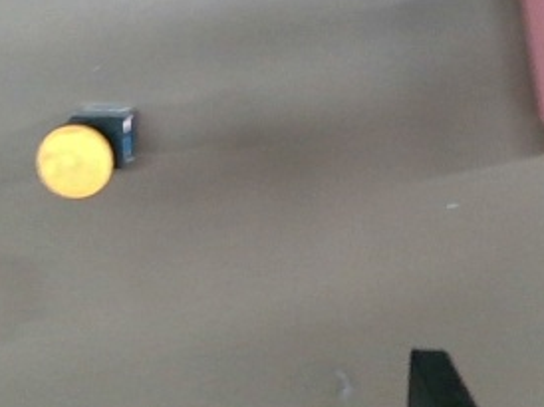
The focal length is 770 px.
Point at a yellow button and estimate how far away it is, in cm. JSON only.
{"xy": [74, 155], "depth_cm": 40.3}
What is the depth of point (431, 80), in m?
0.471
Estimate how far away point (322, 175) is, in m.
0.483
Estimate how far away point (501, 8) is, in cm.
46.3
